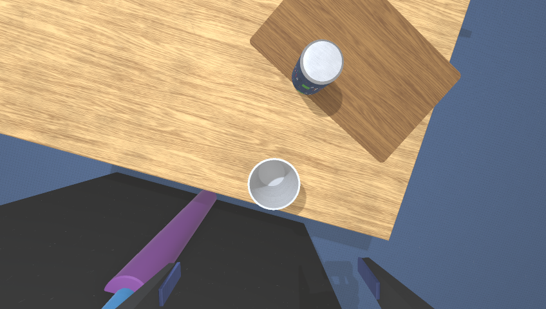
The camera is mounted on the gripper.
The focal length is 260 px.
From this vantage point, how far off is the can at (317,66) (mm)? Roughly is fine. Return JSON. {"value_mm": 388}
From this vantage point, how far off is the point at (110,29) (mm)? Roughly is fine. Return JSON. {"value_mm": 487}
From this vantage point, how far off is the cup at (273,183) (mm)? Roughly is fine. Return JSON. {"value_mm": 522}
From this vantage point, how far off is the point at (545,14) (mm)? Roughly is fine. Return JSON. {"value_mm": 1263}
